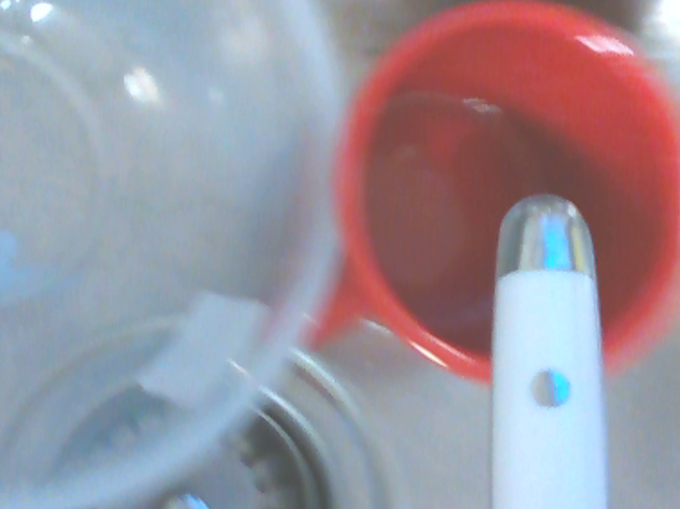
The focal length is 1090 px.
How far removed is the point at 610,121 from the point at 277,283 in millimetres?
90

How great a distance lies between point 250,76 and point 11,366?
0.10m

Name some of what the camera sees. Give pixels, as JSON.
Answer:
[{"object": "spoon", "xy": [547, 468]}]

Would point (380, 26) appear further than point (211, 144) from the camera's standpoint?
Yes

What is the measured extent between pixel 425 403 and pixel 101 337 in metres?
0.10

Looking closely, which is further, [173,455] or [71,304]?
[71,304]

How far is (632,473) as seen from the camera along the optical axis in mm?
324

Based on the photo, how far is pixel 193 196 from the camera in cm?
28.6

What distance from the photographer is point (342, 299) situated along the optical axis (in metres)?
0.26

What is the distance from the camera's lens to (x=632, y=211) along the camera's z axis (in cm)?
28.2

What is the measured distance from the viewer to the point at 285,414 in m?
0.32

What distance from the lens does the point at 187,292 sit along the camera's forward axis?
28.6cm

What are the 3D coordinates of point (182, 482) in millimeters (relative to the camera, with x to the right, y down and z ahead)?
(-46, 67, 316)

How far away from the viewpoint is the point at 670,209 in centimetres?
26.6

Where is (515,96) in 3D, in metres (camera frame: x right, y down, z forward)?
(0.045, -0.040, 0.282)

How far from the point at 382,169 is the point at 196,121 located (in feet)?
0.20

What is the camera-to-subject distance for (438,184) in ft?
1.05

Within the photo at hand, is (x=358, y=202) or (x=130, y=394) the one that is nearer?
(x=358, y=202)
